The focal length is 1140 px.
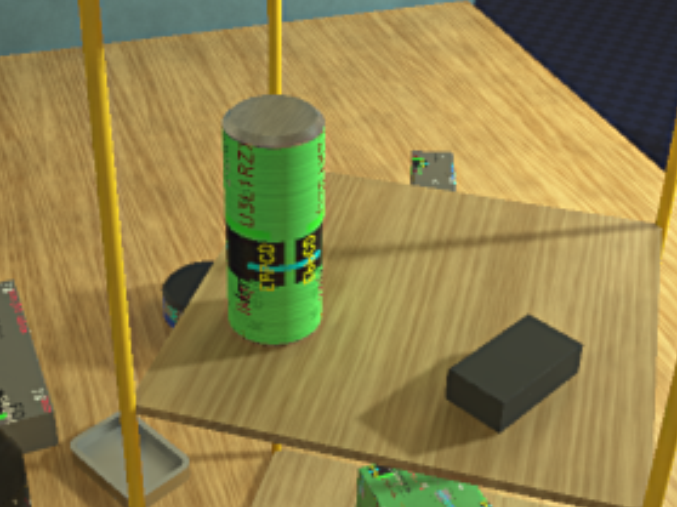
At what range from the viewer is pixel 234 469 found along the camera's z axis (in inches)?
37.40

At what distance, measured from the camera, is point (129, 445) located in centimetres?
61.1

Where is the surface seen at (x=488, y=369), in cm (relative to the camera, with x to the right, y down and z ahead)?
(7.8, 6.0, 59.7)

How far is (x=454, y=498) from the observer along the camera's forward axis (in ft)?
2.738

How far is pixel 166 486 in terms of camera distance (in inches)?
36.21

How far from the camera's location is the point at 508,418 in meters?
0.587

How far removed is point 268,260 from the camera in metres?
0.602

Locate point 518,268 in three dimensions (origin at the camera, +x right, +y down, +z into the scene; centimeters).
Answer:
(11.1, 0.9, 70.8)

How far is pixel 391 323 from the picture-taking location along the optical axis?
2.165ft

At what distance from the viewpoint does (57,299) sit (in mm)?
1129

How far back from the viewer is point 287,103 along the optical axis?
0.593m

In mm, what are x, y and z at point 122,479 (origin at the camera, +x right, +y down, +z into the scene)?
(-174, 181, 934)
